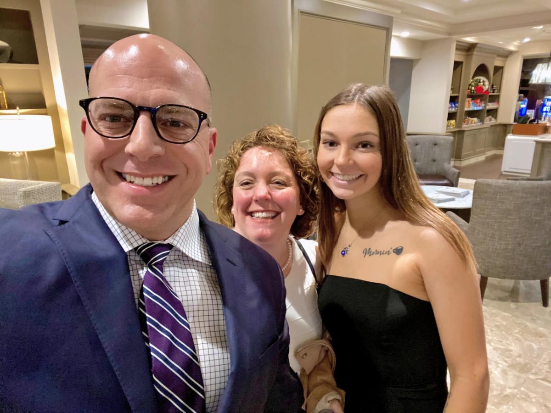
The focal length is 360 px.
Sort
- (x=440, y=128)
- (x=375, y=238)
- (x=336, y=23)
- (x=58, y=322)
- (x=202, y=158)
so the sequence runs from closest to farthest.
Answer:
(x=58, y=322) < (x=202, y=158) < (x=375, y=238) < (x=336, y=23) < (x=440, y=128)

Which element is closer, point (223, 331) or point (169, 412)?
point (169, 412)

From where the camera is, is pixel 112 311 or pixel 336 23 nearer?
pixel 112 311

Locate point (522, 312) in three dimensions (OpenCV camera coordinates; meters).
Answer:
(2.04, 0.87, 2.93)

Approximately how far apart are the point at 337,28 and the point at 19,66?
10.2 ft

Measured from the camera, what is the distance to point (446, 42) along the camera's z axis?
7.05 metres

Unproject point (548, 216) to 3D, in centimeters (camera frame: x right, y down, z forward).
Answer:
(197, 7, 256)

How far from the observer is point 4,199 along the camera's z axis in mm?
2707

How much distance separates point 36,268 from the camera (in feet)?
1.88

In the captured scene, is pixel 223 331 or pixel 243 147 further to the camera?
pixel 243 147

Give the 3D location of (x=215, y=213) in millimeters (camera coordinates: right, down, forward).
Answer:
(-259, 29, 1537)

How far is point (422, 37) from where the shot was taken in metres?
6.96

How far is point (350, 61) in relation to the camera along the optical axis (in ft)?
11.6

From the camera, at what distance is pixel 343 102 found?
1.16 m

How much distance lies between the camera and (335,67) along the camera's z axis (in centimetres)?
346

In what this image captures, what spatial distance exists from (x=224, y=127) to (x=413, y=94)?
7098 mm

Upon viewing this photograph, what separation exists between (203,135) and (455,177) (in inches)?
198

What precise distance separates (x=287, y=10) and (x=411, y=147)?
404cm

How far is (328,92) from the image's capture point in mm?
3465

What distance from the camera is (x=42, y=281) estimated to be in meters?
0.57

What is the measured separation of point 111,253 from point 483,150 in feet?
35.4

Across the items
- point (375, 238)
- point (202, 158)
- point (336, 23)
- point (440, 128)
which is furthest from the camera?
point (440, 128)

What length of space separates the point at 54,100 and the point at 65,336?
3.95 meters
